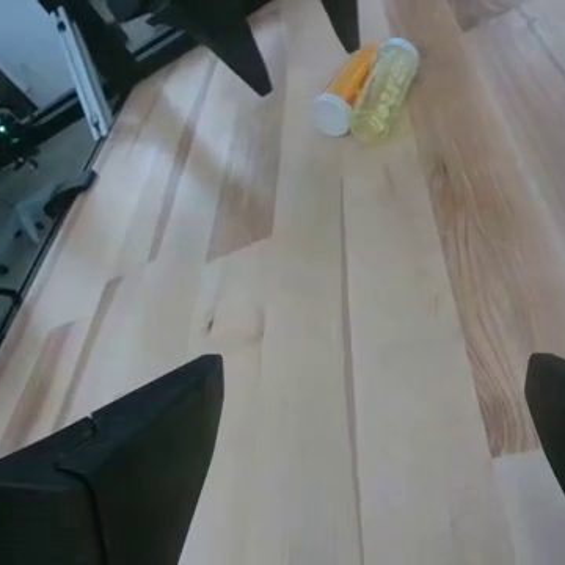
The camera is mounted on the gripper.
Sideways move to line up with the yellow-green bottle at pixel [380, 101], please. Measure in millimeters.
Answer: right: 19 mm
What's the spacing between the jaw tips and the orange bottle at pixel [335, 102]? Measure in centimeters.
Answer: around 22.0 cm
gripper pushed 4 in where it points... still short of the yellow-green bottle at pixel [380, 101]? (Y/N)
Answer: Y
